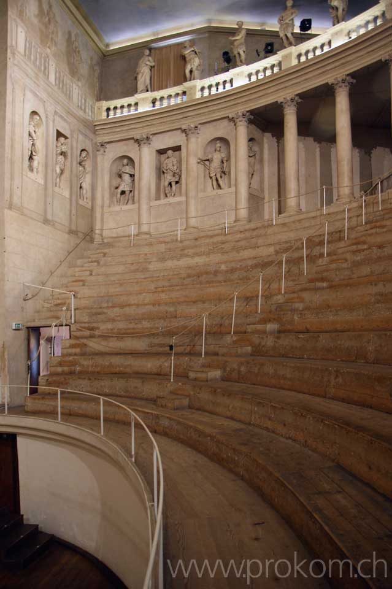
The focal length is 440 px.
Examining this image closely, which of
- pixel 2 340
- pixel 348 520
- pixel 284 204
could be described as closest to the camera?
pixel 348 520

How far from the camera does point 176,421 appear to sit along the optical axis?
20.9ft

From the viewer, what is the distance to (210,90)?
1959 centimetres

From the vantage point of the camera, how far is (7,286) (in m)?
13.6

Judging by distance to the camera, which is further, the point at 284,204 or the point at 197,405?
the point at 284,204

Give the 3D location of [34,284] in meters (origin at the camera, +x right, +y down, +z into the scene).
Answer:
(-5.44, -0.34, 14.90)

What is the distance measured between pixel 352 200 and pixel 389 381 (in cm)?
1179

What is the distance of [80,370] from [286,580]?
7.57 metres

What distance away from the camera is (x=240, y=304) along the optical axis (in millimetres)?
9758

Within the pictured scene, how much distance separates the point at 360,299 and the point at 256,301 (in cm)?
283

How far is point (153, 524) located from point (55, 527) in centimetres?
623

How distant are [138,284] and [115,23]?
51.4 ft

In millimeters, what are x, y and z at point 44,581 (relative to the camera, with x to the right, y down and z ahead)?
(-2775, 5263, 8094)

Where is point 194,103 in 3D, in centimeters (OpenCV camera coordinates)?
(-5, -818, 1898)

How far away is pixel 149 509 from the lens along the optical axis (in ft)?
13.0

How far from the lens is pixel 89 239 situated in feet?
64.3

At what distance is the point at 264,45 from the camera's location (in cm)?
2078

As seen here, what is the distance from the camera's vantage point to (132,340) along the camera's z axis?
400 inches

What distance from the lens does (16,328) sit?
13477 millimetres

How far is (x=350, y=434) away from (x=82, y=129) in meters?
18.7

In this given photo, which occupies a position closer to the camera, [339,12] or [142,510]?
[142,510]

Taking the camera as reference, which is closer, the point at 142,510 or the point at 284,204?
the point at 142,510

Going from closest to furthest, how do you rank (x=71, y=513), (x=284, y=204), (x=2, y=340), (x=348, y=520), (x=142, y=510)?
(x=348, y=520) → (x=142, y=510) → (x=71, y=513) → (x=2, y=340) → (x=284, y=204)
